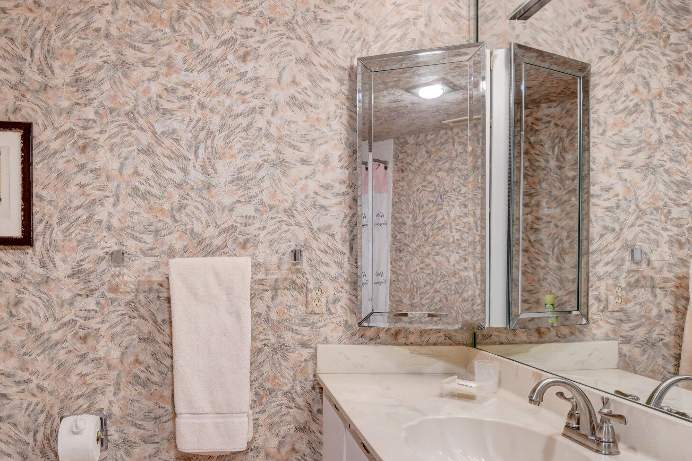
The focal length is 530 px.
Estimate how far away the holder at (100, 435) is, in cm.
183.8
